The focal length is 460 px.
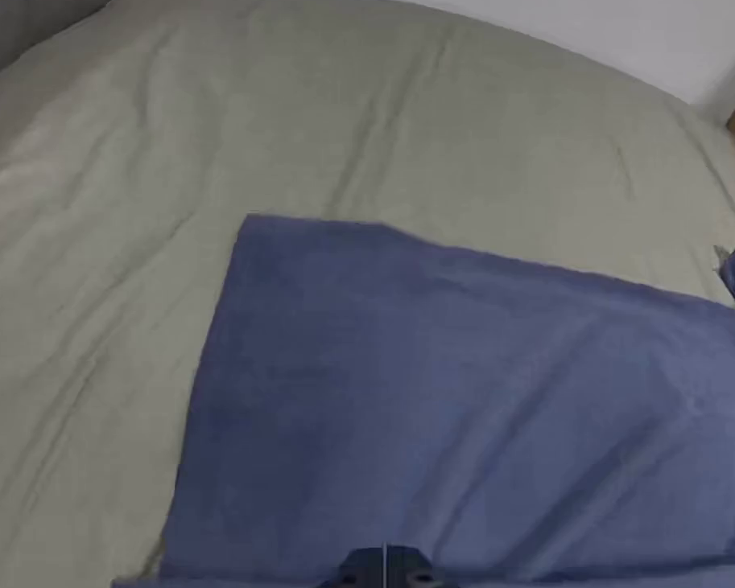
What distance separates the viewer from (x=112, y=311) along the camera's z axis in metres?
0.246

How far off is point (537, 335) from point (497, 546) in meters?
0.143

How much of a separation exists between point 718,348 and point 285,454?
35.5cm

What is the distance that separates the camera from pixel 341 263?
0.296 metres

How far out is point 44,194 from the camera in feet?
1.006

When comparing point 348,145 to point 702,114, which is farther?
point 702,114

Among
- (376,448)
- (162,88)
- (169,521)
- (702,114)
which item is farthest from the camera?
(702,114)

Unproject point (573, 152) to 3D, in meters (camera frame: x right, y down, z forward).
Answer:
(0.232, -0.169, 0.480)

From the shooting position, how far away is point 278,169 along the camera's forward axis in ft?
1.165

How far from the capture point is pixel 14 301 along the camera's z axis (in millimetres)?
240

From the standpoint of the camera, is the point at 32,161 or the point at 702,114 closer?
the point at 32,161

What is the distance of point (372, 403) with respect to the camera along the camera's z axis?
234 mm

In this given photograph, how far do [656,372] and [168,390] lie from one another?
0.319m

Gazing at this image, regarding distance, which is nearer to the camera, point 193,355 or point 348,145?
point 193,355

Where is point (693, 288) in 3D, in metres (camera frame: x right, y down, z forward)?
(0.307, -0.016, 0.364)

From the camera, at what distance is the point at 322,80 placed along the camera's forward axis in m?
0.481

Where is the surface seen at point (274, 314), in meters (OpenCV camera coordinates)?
(-0.054, 0.011, 0.262)

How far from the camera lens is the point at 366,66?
531 mm

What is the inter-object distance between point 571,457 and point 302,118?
36.2cm

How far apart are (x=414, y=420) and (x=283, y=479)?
0.246 ft

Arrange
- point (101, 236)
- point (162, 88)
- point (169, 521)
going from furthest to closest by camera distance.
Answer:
point (162, 88)
point (101, 236)
point (169, 521)

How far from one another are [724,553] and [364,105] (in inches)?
19.35

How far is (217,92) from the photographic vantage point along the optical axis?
0.432 metres
